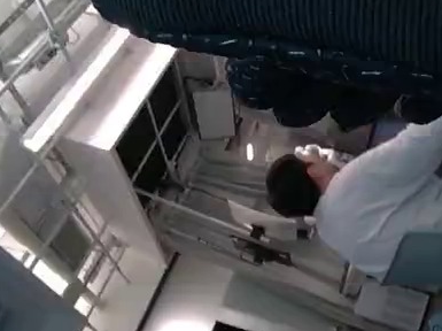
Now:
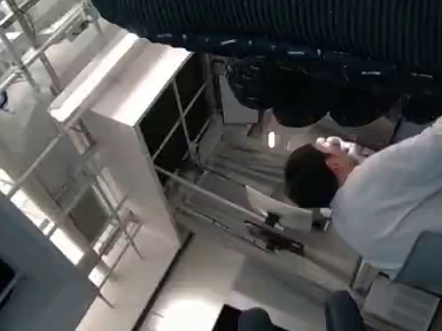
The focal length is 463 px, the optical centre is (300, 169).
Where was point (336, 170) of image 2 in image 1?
[317, 178]
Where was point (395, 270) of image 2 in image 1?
[382, 272]
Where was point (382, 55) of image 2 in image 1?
on the gripper
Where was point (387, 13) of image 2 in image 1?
on the gripper
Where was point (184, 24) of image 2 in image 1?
on the gripper
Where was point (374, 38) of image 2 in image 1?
on the gripper
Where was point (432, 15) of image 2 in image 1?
on the gripper
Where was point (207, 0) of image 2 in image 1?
on the gripper
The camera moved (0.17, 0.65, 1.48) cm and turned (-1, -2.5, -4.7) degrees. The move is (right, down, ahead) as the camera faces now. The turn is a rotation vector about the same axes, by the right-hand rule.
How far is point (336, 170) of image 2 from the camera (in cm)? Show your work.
In image 1: (317, 178)
Lens distortion: small
With the camera's turn undone = (317, 178) rotated by (1, 2.5, 4.7) degrees = (337, 172)
Parallax in y = 172 - 170 = 2 px, too small to triangulate
Depth: about 109.5 cm
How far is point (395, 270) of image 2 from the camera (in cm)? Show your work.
In image 1: (382, 272)
Lens distortion: small
With the camera's turn undone = (382, 272) rotated by (1, 2.5, 4.7) degrees = (394, 272)
Parallax in y = 272 - 270 = 2 px, too small to triangulate
Depth: about 109.0 cm
